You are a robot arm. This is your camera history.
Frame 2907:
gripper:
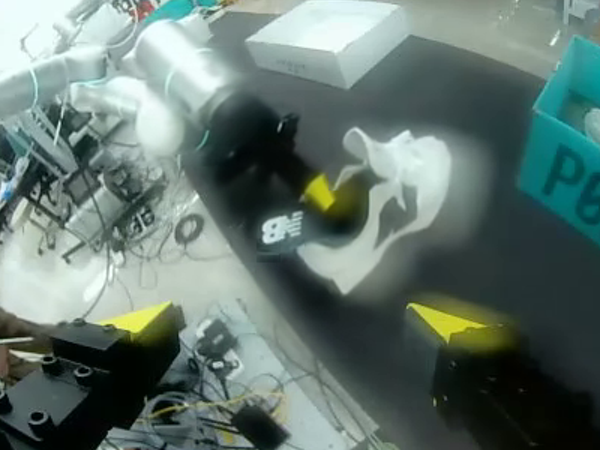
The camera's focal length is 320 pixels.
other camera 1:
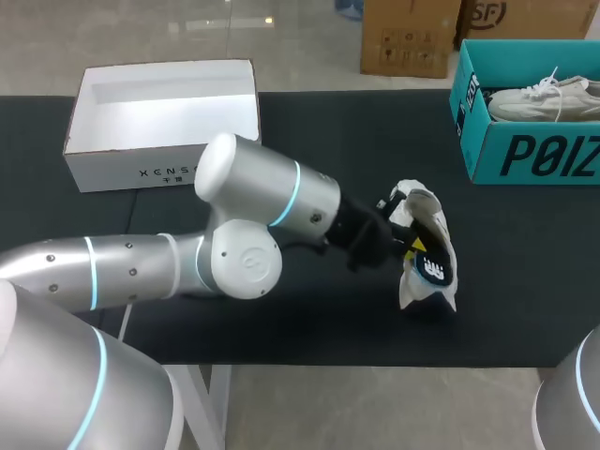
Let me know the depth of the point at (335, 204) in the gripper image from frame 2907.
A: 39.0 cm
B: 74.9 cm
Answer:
A
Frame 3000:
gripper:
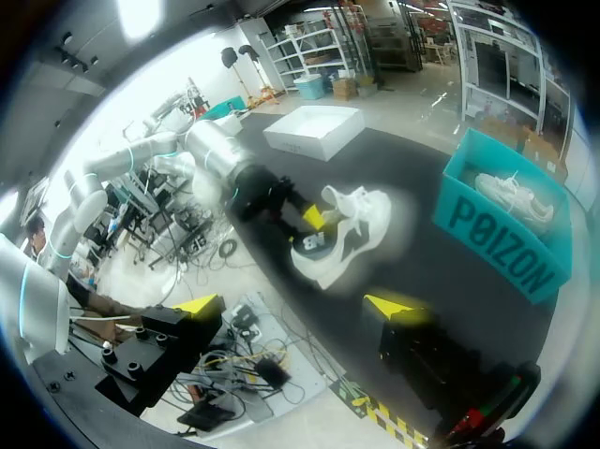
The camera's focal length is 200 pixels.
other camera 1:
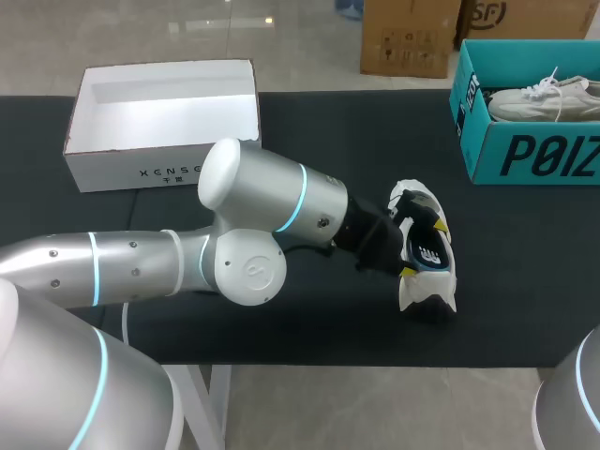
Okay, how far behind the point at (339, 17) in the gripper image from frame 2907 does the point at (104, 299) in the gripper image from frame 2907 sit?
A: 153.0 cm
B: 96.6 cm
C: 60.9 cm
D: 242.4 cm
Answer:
B
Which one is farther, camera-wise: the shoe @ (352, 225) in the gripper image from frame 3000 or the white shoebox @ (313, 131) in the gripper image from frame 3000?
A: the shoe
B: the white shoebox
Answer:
B
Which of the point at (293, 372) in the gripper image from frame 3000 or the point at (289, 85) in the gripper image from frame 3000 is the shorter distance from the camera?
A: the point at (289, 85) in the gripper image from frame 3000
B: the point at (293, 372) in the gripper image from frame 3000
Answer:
B
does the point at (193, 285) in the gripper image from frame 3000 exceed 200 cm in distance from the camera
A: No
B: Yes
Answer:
A
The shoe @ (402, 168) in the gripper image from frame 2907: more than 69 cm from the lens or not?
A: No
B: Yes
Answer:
A
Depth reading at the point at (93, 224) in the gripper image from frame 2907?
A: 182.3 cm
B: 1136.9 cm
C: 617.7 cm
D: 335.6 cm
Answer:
A
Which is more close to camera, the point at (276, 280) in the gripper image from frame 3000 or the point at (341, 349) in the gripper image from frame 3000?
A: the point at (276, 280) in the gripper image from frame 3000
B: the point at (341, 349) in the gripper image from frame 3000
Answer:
B
